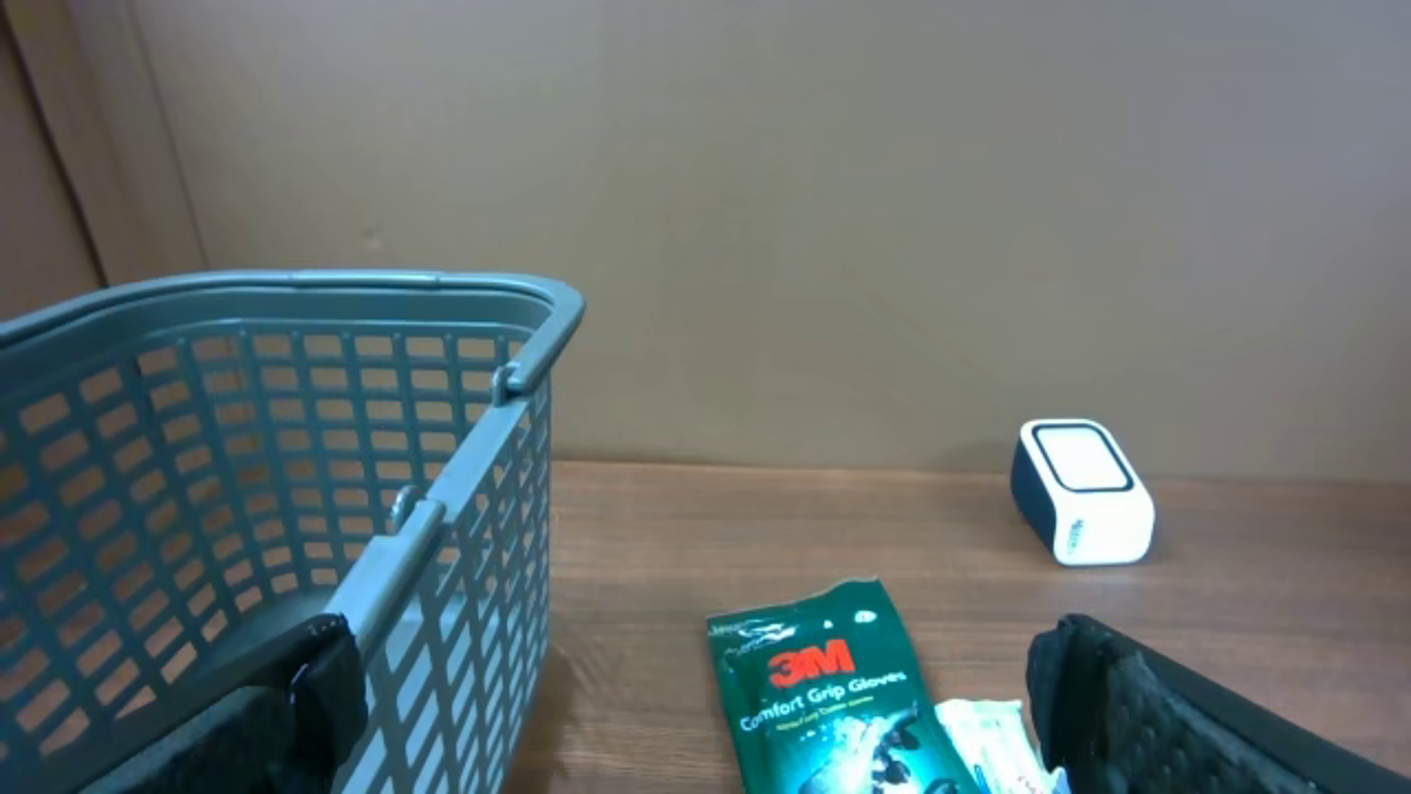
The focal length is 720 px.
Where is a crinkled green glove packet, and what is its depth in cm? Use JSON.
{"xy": [830, 715], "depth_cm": 44.6}
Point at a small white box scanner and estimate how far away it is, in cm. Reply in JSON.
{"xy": [1074, 484], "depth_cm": 63.1}
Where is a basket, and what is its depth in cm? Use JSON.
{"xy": [243, 409], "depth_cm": 50.6}
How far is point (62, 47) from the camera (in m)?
0.590
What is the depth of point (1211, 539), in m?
0.663
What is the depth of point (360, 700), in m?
0.095
